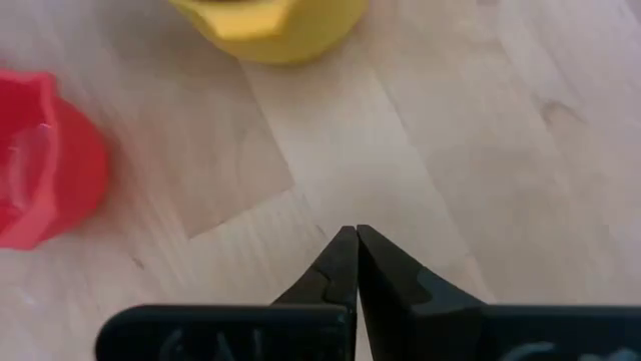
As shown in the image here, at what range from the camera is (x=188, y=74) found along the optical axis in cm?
12.9

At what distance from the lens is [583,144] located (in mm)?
114

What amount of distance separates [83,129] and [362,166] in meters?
0.099

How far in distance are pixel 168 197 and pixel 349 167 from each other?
0.070 m

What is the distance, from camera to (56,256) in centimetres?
12.8

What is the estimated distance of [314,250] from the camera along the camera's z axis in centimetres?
11.9

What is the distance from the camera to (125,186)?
0.420 ft

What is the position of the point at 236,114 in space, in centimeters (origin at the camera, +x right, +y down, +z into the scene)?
(-3.3, -2.6, 12.6)

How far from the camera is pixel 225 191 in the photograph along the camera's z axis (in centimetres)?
12.4

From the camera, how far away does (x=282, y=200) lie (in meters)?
0.122

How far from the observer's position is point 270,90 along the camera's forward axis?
12.6cm

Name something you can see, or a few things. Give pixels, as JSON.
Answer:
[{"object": "yellow cup", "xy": [268, 23]}, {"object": "red cup", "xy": [45, 165]}]

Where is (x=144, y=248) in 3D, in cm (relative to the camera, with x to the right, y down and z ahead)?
(-6.8, 2.5, 12.5)

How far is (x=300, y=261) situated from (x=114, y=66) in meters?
0.109

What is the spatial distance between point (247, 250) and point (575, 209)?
117 mm
